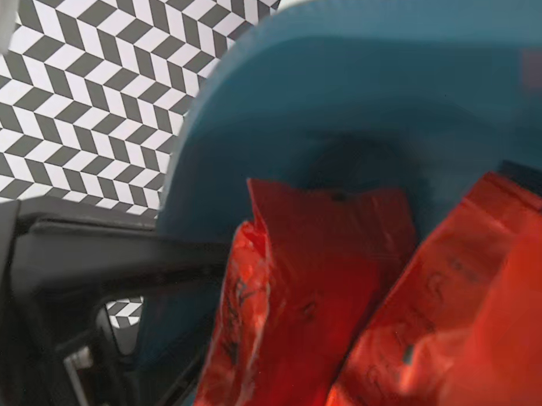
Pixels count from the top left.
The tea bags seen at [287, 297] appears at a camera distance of 0.097 metres.
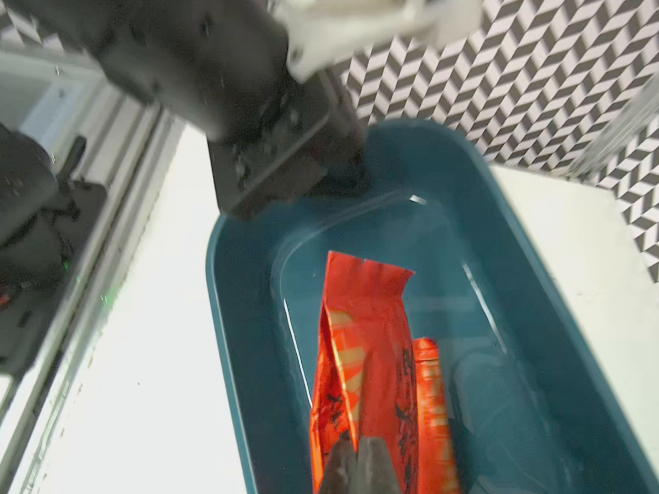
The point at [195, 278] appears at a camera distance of 0.375 metres.
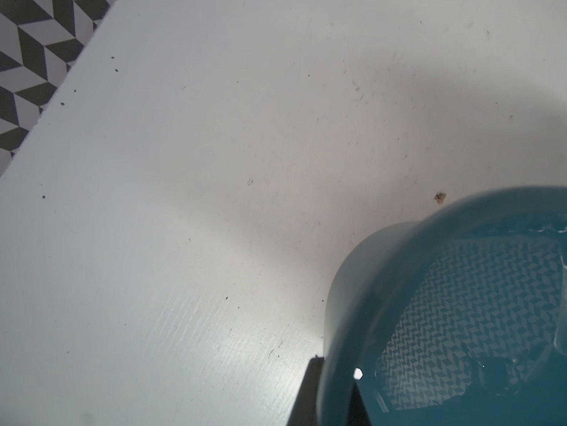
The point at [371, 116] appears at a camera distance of 0.206 metres.
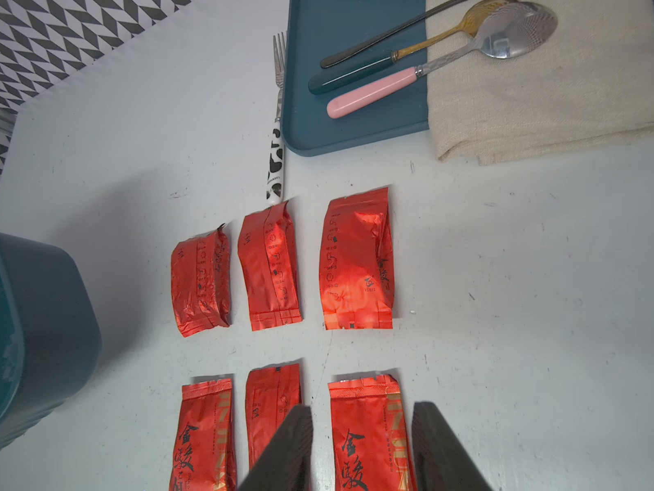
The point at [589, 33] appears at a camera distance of 0.178 metres.
